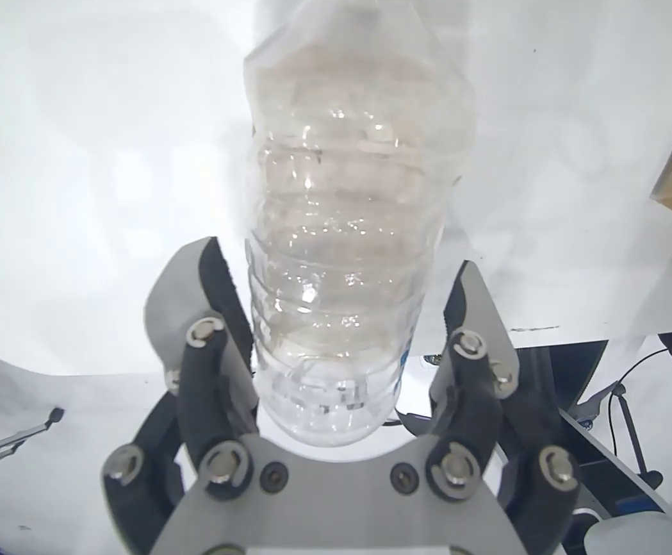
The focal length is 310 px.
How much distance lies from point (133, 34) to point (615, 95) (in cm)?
17.7

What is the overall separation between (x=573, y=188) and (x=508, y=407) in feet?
0.358

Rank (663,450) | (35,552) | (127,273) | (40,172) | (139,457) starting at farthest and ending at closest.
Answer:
1. (35,552)
2. (663,450)
3. (127,273)
4. (40,172)
5. (139,457)

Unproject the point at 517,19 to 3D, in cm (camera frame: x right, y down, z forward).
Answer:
(6.1, -8.7, 9.2)

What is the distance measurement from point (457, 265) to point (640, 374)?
1839 mm

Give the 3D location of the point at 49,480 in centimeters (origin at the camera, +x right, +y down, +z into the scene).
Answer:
(-167.3, 118.4, 170.3)

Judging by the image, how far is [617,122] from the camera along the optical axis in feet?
0.365

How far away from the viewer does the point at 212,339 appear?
8.8cm

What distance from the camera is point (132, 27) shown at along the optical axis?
9.2cm

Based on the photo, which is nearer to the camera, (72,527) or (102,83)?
(102,83)

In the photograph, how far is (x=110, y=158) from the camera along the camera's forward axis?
0.118 m

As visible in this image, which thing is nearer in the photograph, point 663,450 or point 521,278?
point 521,278

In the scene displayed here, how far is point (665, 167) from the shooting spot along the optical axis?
122mm

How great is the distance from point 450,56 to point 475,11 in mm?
15

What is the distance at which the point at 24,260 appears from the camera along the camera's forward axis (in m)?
0.146

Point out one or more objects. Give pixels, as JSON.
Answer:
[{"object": "clear plastic bottle", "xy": [353, 190]}]

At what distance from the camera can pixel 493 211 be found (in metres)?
0.137

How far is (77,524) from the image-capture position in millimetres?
1982
